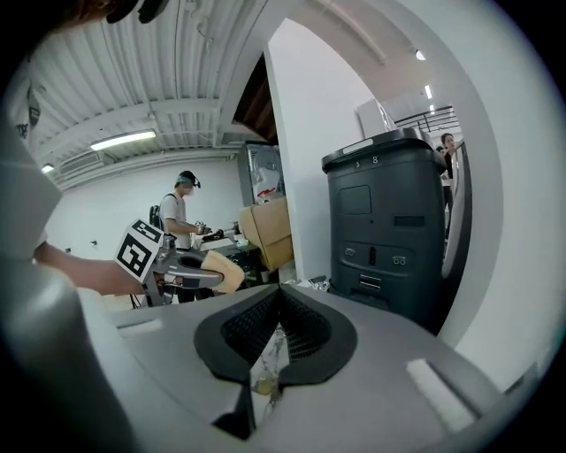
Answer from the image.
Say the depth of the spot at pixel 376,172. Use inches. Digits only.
17.9
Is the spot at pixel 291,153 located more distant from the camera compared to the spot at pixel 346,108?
No
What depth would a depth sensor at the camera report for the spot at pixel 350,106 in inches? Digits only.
47.6
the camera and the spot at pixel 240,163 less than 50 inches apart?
No
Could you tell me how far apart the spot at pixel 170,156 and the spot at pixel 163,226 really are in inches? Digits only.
84.9
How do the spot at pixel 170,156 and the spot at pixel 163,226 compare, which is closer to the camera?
spot at pixel 163,226
